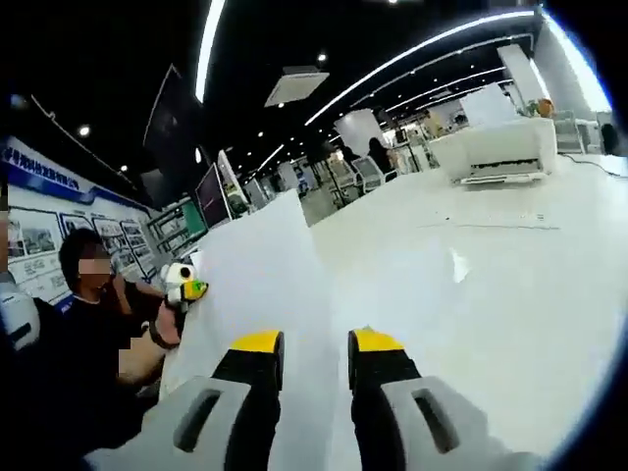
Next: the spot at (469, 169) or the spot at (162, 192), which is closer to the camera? It's the spot at (469, 169).
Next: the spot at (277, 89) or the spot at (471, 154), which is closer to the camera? It's the spot at (471, 154).
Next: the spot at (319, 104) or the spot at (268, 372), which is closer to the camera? It's the spot at (268, 372).
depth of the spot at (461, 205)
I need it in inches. Around 14.4 inches.
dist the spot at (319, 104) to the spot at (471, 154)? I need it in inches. Around 191.6 inches.
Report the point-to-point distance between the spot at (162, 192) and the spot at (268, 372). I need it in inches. It's about 67.4 inches.
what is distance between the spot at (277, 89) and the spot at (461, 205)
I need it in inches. Just about 128.9 inches.
